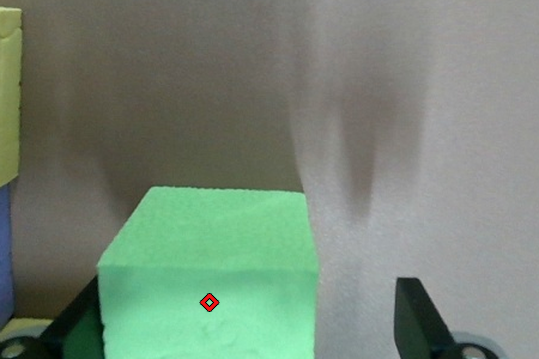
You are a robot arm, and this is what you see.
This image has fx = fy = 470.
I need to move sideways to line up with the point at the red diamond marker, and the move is 0.01 meters to the left.
